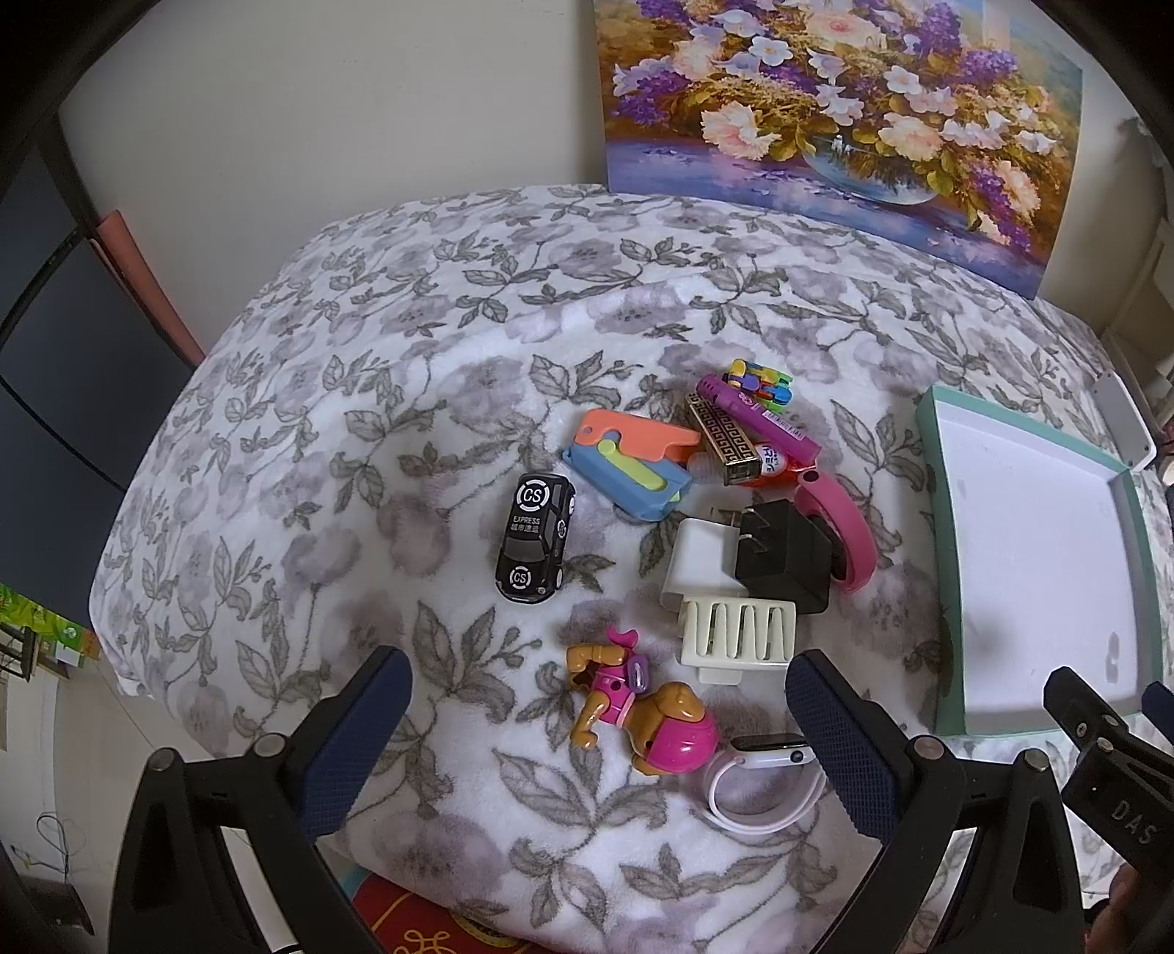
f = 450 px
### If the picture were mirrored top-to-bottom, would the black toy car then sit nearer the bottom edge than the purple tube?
no

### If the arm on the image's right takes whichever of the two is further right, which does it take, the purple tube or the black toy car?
the purple tube

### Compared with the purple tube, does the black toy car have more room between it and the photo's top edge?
yes

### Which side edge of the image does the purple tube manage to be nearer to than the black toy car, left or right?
right

